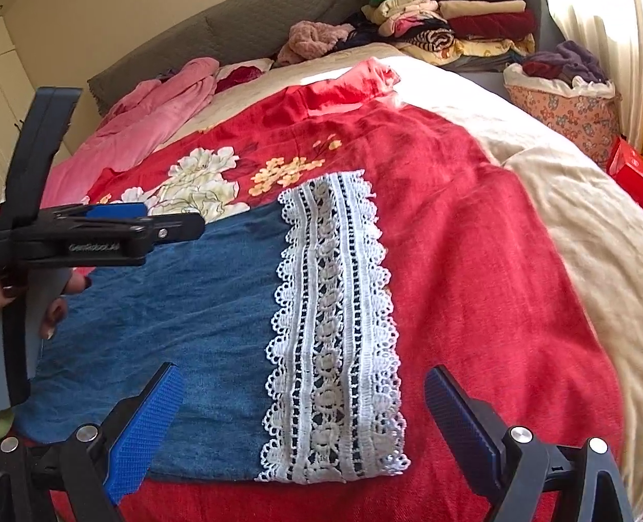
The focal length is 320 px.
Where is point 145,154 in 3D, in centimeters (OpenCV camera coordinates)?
(-54.1, -34.6, 83.9)

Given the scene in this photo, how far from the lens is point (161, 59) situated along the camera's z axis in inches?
65.74

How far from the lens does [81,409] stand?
17.2 cm

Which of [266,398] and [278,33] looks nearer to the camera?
[266,398]

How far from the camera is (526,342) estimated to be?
137mm

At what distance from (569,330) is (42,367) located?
44.9 centimetres

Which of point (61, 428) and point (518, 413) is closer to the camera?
point (518, 413)

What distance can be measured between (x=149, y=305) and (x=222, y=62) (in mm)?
2062

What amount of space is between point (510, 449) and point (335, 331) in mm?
104

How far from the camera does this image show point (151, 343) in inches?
7.85

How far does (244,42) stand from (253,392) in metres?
2.149

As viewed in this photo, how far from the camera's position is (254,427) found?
140 mm

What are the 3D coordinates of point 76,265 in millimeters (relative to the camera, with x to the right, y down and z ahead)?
(-123, 0, 124)

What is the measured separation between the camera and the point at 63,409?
0.580 ft

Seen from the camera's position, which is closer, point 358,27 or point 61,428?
point 61,428

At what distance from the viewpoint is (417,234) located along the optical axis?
0.201 m

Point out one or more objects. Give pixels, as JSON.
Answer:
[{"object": "flowered laundry basket", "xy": [569, 104]}, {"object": "pink blanket", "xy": [153, 109]}, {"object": "white lace hem", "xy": [333, 325]}]

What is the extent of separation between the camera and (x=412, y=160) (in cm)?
26.4
